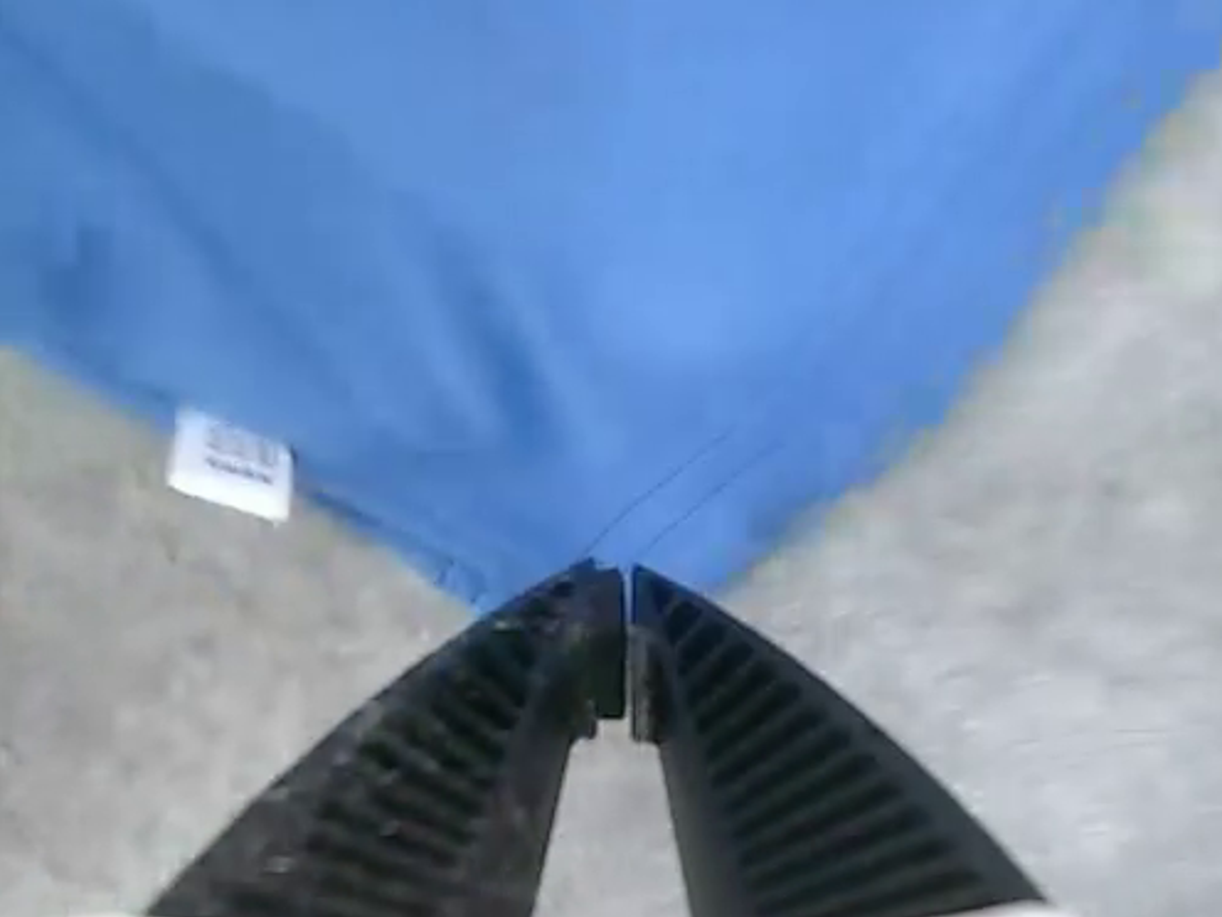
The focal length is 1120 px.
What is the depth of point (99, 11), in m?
0.150
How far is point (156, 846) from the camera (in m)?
0.209
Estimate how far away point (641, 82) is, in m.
0.152
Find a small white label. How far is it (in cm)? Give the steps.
Pixel: (230, 467)
Endpoints: (171, 445), (292, 486)
Apparent size = √((292 - 171)² + (486 - 445)²) = 128 px
True size ≈ 1.9 cm
Distance = focal length · true size / apparent size = 1120 · 1.9 / 128 = 16.6 cm
